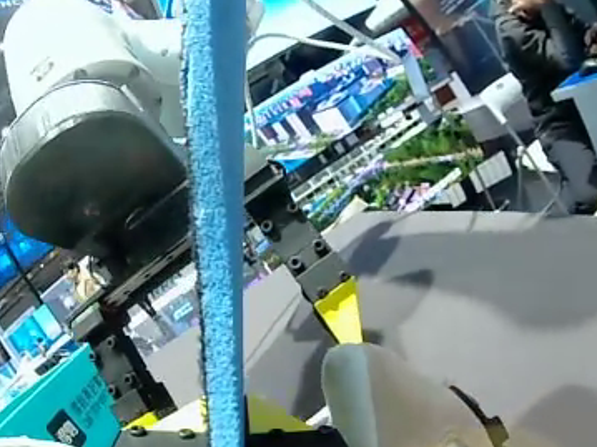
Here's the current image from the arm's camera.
[request] Next, the distance between the insole seen at [215, 203] and point [547, 304]. (Unit: millimetres) No need to be exact.
[reply] 251 millimetres
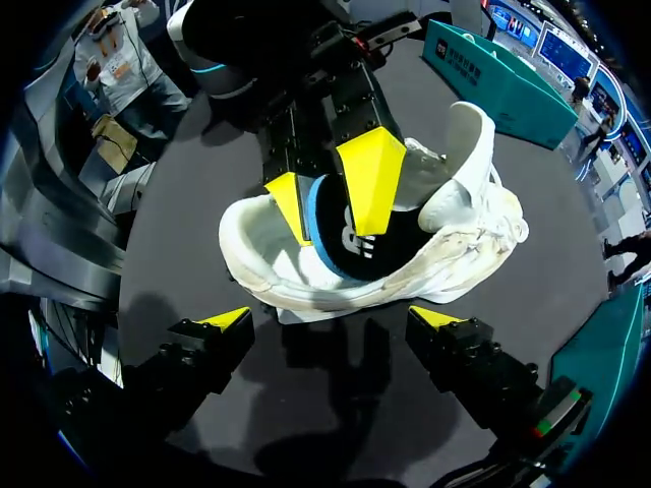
[request] Next, the distance between point [287, 190] and point [235, 237]. (Unit: millimetres) No need to be exact.
[reply] 32 millimetres
